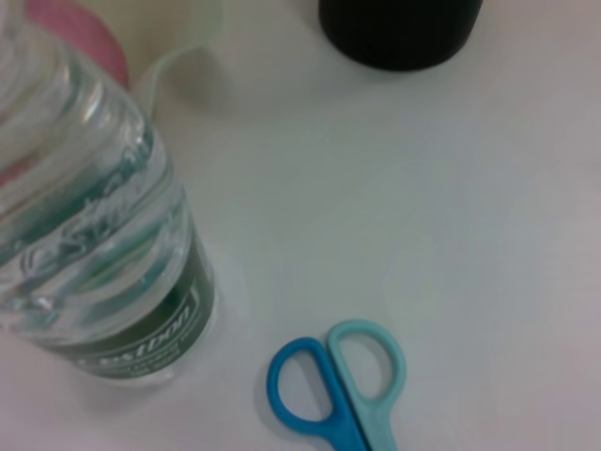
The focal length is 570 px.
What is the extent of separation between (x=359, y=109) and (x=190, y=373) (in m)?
0.143

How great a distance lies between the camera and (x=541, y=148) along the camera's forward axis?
264mm

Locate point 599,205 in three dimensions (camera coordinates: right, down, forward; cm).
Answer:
(13.4, -1.0, 25.3)

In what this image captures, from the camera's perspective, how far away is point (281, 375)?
222 millimetres

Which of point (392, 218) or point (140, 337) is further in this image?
point (392, 218)

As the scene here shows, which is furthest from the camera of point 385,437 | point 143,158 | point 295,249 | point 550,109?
point 550,109

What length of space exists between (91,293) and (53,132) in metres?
0.040

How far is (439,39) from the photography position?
26.8cm

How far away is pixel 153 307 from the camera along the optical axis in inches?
5.93

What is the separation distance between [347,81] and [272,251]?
0.096 meters

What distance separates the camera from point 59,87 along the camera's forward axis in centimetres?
10.6

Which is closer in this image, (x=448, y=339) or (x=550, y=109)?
(x=448, y=339)

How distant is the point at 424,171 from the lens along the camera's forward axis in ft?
0.849

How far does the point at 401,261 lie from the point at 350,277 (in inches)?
0.90

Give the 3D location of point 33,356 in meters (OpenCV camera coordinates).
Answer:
(-0.101, 0.050, 0.225)

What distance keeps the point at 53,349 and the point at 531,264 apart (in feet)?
0.611

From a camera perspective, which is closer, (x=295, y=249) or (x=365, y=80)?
(x=295, y=249)

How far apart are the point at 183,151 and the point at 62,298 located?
144mm

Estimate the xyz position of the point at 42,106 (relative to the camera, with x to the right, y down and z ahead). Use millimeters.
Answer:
(-46, -22, 105)

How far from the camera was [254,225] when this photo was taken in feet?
0.813

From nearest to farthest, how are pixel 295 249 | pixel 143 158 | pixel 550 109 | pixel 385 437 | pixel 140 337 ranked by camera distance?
pixel 143 158 → pixel 140 337 → pixel 385 437 → pixel 295 249 → pixel 550 109

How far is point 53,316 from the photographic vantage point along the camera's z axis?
0.433 feet

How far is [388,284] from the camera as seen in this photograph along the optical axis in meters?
0.237
